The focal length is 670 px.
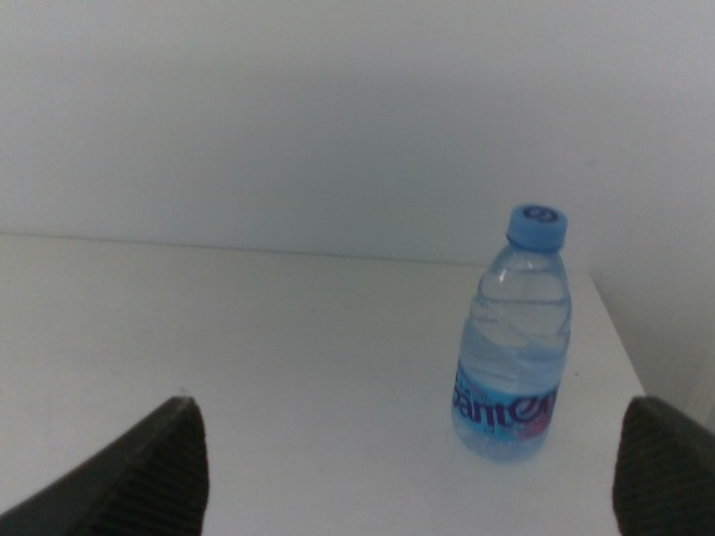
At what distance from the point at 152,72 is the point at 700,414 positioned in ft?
2.00

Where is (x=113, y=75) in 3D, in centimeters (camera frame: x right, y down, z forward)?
(-20.4, -16.2, 57.5)

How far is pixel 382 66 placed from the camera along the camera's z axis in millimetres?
551

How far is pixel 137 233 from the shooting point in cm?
65.7

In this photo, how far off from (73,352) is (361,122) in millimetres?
290

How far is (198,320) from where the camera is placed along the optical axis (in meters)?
0.53

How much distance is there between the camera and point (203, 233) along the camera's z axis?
25.66 inches

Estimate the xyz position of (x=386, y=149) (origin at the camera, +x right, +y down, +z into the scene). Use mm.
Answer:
(26, -104, 591)

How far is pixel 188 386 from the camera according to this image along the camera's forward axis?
1.534 feet

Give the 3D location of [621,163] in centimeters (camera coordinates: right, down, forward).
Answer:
(22.8, -9.1, 57.7)

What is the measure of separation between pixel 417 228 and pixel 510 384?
0.27 meters

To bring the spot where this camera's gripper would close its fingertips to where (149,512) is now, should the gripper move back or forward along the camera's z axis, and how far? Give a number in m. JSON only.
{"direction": "back", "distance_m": 0.026}

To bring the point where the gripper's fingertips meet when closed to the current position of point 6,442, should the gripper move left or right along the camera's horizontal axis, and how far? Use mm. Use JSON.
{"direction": "left", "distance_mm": 220}

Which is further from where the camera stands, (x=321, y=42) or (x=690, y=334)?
(x=690, y=334)

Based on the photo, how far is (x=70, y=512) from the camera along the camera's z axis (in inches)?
3.11

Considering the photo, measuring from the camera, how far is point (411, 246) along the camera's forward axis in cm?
64.1

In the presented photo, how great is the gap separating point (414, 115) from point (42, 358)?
1.124ft

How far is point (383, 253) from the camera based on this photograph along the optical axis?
0.65 metres

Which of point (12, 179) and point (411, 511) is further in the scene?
point (12, 179)

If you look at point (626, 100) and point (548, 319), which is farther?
point (626, 100)

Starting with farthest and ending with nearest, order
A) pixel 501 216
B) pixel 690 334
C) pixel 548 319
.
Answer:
pixel 690 334
pixel 501 216
pixel 548 319

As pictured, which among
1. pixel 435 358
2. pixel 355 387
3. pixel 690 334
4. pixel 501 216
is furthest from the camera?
pixel 690 334

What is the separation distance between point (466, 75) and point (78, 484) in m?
0.51

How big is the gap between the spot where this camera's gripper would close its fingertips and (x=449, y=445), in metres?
0.33

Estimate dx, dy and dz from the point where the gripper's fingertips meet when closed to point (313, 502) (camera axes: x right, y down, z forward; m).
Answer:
(-0.035, 0.104, 0.273)

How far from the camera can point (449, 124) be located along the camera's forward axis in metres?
0.57

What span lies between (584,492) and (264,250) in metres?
0.37
